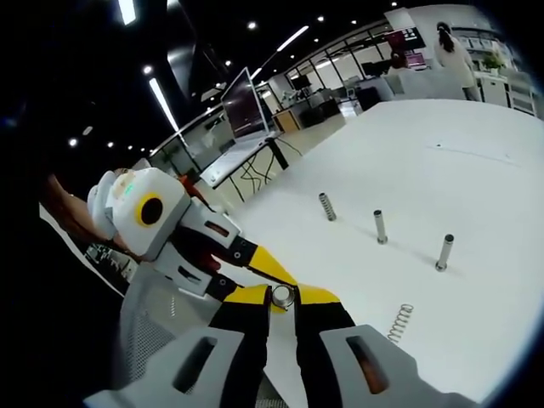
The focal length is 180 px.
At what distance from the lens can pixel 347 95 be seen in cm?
424.6

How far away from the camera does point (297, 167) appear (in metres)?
0.638

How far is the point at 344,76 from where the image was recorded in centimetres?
421.3

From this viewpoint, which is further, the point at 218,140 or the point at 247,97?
the point at 218,140

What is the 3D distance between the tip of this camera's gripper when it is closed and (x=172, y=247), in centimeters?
11.0

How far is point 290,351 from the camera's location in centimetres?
17.6

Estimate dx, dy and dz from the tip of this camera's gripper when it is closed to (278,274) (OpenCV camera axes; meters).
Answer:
(-0.005, -0.005, 0.020)

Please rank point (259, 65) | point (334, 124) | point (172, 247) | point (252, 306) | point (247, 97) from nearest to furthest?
1. point (252, 306)
2. point (172, 247)
3. point (247, 97)
4. point (334, 124)
5. point (259, 65)

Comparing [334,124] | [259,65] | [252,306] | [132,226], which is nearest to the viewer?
[252,306]

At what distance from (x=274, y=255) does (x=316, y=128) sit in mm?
4405

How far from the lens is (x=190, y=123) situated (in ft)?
15.690

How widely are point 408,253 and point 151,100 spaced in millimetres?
4991

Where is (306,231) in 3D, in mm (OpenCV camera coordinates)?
(53, 47, 348)

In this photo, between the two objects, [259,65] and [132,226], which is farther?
[259,65]

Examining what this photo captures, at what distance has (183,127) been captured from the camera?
4.722m

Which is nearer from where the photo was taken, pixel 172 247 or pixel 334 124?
pixel 172 247

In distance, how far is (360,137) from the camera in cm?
57.8

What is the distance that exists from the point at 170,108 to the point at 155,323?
17.336 feet

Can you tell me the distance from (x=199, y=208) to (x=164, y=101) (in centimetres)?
464.2

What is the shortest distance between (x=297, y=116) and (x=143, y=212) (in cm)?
523.0

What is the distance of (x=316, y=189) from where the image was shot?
44.9 centimetres

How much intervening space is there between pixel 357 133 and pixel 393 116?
0.727 feet

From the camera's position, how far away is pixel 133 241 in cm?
10.8

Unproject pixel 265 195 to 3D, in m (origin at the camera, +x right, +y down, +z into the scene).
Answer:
(-0.044, -0.038, 0.577)

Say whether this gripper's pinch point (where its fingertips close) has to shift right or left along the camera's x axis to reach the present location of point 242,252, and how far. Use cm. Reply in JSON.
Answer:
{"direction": "left", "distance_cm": 3.6}

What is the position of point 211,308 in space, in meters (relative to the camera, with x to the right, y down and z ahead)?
(-0.127, 0.187, 0.281)

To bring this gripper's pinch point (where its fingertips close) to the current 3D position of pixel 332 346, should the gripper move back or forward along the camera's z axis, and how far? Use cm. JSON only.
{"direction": "back", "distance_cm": 7.7}
